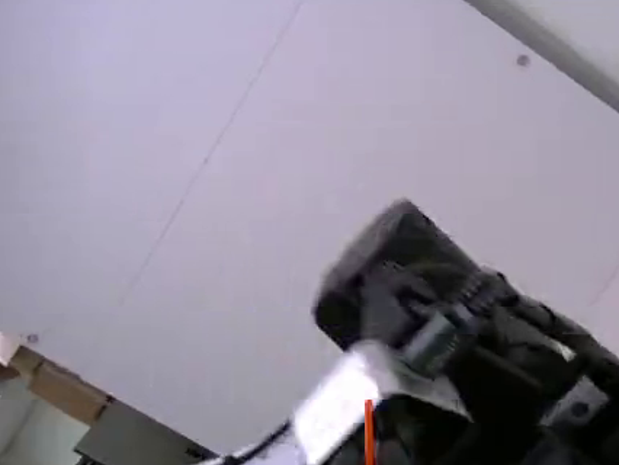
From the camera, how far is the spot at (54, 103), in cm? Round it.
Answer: about 83 cm
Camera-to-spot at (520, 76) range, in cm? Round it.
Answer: about 80 cm
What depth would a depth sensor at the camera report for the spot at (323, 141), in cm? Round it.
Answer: about 82 cm
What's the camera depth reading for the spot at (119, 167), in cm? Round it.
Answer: about 83 cm
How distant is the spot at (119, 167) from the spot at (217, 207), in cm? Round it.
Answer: about 14 cm
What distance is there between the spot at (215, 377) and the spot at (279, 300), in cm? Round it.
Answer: about 16 cm
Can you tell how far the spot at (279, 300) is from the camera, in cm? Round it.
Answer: about 85 cm
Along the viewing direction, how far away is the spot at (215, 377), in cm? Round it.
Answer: about 87 cm
